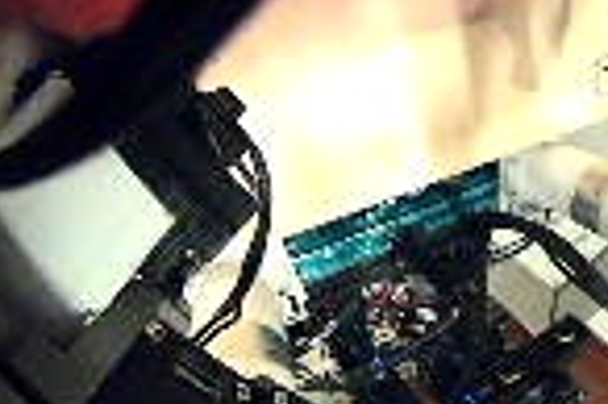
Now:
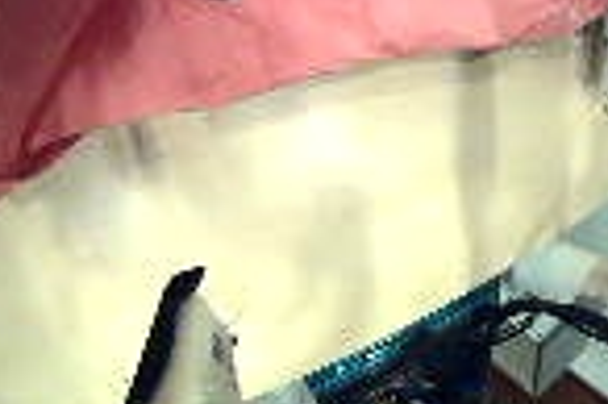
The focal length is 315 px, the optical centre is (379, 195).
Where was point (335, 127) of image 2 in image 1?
out of view
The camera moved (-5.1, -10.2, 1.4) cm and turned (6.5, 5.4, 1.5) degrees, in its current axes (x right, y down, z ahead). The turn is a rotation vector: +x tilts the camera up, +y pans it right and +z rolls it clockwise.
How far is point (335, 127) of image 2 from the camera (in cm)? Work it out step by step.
Match in image 1: out of view, so can't triangulate
Estimated depth: about 22.6 cm
